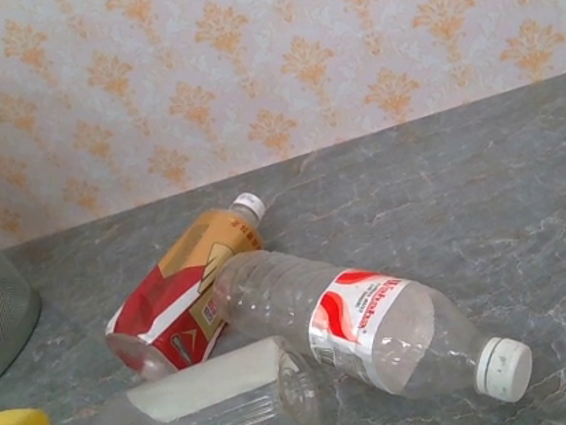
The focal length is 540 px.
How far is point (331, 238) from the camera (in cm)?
47.9
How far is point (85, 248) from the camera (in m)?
0.661
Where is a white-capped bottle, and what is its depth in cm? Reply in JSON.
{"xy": [383, 328], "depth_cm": 30.0}
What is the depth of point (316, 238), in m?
0.488
